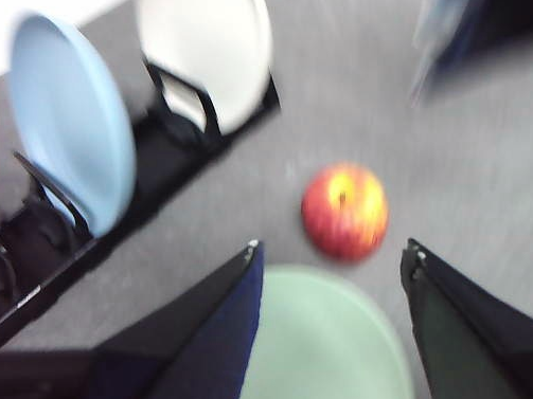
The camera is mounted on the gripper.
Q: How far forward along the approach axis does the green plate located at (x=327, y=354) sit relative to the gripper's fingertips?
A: about 177 mm
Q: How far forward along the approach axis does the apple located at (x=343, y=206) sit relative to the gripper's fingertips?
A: about 233 mm
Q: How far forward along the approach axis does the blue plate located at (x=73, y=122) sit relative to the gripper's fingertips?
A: about 321 mm
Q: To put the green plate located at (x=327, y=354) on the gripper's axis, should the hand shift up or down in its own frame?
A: down
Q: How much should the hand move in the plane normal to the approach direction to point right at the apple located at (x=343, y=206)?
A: right 8 mm / down 99 mm
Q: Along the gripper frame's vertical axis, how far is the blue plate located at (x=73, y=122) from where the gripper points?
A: down 54 mm
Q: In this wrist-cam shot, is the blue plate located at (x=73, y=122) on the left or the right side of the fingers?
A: left
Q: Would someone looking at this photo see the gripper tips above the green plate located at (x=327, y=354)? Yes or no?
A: yes
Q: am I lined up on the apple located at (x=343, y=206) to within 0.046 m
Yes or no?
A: no
